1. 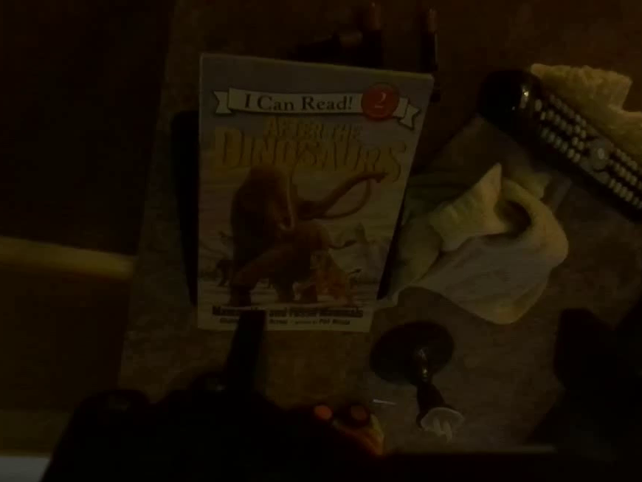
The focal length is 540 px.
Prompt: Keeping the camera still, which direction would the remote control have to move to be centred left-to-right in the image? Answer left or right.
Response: left

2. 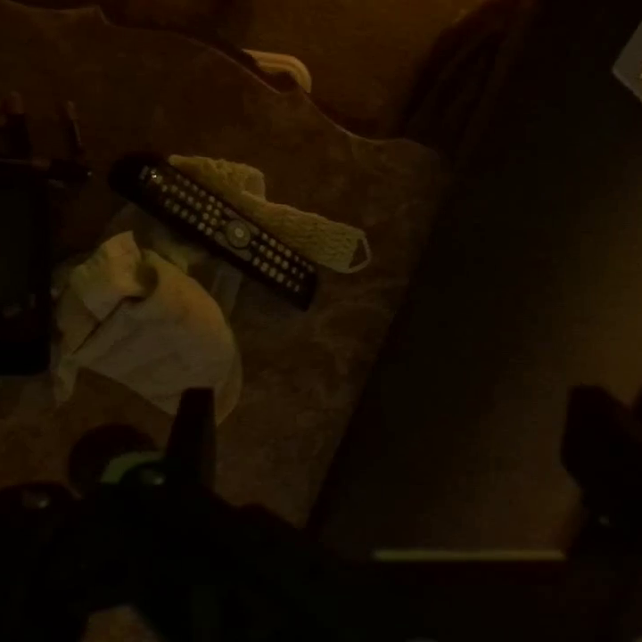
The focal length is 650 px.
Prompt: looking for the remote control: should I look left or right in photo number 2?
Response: left

